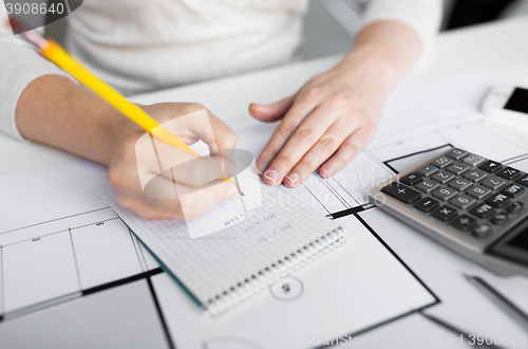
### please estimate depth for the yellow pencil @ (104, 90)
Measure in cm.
It's roughly 31.1 centimetres from the lens.

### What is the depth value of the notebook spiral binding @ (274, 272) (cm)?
The depth is 29.2 centimetres.

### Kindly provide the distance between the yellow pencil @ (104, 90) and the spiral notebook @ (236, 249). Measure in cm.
Close to 12.7 centimetres.

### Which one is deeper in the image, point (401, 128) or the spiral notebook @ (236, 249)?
Point (401, 128), I'd say.

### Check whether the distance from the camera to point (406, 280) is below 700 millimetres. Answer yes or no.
Yes.

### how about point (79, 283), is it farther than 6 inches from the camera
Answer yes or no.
Yes.

